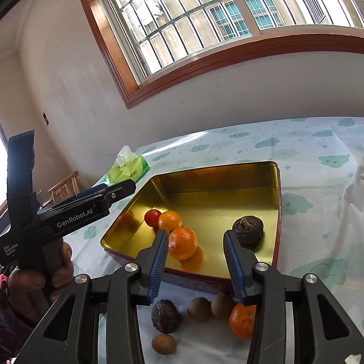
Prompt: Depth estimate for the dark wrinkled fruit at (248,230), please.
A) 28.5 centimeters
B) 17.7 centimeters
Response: B

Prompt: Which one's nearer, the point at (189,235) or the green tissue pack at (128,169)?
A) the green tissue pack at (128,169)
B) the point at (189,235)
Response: B

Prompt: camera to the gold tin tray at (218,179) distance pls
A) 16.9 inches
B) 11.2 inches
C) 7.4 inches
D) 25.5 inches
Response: B

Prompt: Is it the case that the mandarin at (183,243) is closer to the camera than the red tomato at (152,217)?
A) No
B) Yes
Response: B

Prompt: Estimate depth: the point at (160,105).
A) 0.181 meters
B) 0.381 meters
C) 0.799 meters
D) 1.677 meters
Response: C

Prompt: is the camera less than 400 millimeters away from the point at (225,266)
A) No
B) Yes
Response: B

